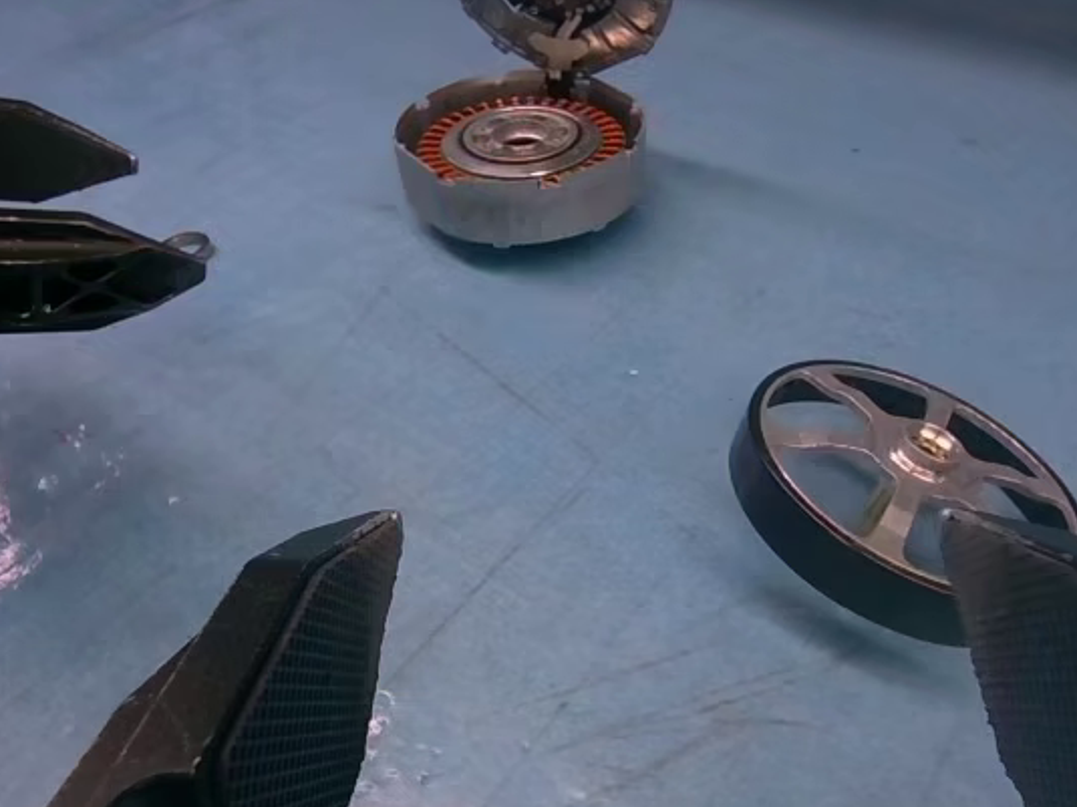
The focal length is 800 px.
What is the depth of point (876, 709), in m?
0.181
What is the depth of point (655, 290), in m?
0.286
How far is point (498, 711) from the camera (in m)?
0.183
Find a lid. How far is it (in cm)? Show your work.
Pixel: (578, 19)
Opposite edges: (474, 19), (667, 19)
Apparent span = 667 - 474 = 193 px
True span ~ 7.7 cm
Distance from the camera = focal length * true span / apparent span = 800 * 7.7 / 193 = 31.9 cm
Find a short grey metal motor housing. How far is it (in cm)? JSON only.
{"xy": [502, 214], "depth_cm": 27.7}
